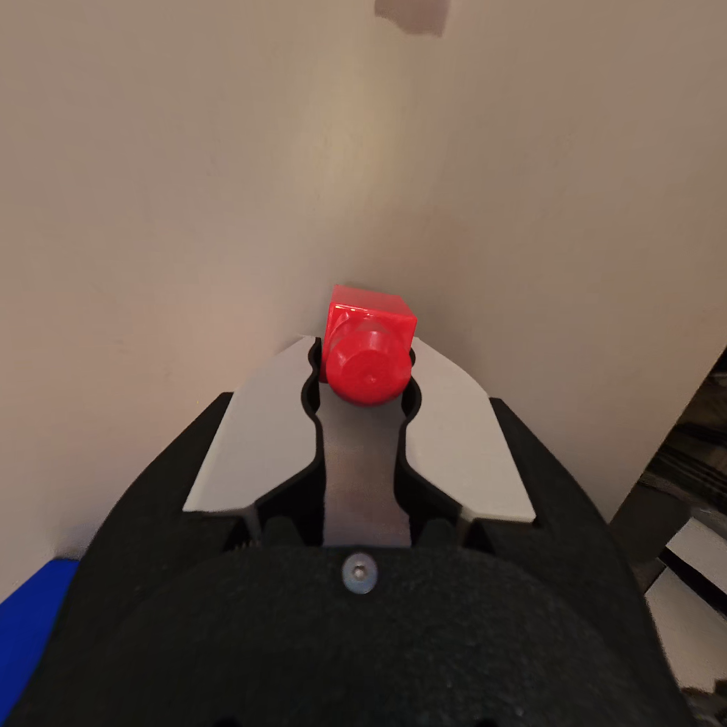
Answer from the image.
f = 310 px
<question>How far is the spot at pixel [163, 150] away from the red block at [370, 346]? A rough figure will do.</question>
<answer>0.14 metres</answer>
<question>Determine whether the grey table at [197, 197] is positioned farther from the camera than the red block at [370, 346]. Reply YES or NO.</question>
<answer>YES</answer>
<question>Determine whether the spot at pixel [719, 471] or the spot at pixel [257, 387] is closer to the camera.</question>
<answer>The spot at pixel [257, 387]</answer>
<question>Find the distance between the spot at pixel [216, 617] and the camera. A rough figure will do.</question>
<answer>0.04 metres</answer>
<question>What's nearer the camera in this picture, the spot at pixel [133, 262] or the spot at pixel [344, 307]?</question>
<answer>The spot at pixel [344, 307]</answer>
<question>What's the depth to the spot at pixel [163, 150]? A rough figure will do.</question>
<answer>0.14 metres</answer>
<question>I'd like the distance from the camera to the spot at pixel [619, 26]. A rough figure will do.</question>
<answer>0.14 metres</answer>
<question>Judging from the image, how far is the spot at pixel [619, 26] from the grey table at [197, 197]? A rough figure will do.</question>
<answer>0.21 metres</answer>
